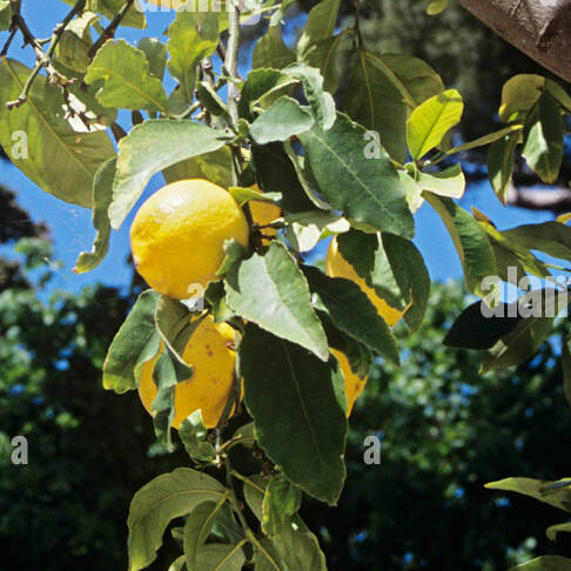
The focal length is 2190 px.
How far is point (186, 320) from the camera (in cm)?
120.4
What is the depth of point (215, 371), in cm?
123.5
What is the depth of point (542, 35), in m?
1.638
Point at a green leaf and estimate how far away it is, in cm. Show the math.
Position in the image: (295, 411)
Edges: (257, 326), (334, 501)
Size in pixels = sqrt((334 - 257)^2 + (501 - 326)^2) = 191 px
True size: about 10.0 cm
Depth = focal length * true size / size in pixels = 2190 * 10.0 / 191 = 114.7 cm
